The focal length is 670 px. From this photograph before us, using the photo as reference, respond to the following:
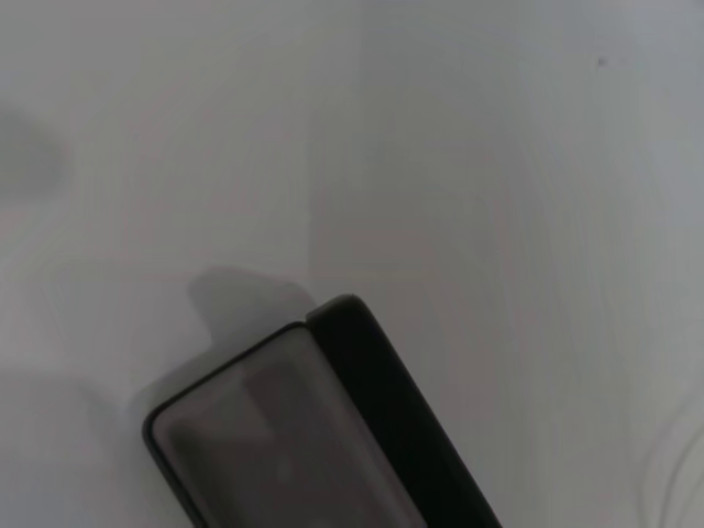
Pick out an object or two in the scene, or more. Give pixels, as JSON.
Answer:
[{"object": "case", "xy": [374, 407]}]

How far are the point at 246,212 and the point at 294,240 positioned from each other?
0.021 meters

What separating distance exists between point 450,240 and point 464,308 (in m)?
0.030

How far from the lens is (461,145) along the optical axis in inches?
12.10

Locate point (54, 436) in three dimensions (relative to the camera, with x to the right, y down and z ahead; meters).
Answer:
(-0.090, 0.052, 0.209)

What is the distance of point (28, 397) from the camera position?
0.209 meters

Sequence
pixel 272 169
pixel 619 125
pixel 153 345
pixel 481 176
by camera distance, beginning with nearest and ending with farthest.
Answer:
pixel 153 345 → pixel 272 169 → pixel 481 176 → pixel 619 125

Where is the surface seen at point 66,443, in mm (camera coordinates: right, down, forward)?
(-86, 55, 210)

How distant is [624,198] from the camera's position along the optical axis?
34.5 cm

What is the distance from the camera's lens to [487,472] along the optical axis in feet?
0.891

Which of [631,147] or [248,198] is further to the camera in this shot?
[631,147]

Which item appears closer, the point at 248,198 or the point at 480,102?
the point at 248,198

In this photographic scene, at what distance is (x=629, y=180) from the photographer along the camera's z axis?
13.77 inches

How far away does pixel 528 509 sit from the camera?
0.275 m

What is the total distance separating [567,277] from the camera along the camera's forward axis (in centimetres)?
31.5

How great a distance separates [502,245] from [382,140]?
7.2 cm

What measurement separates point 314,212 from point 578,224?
0.455ft

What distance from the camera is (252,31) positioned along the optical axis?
275 mm
